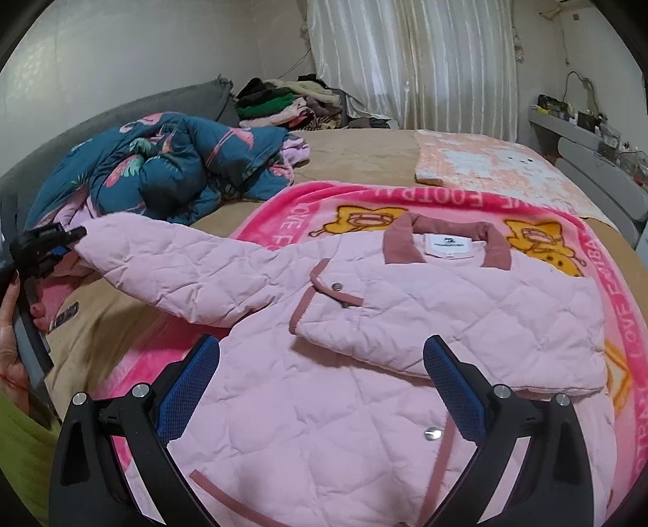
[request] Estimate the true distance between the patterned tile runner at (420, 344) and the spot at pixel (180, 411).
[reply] I don't see the patterned tile runner anywhere in the frame.
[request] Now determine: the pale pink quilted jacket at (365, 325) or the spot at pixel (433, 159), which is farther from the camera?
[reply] The spot at pixel (433, 159)
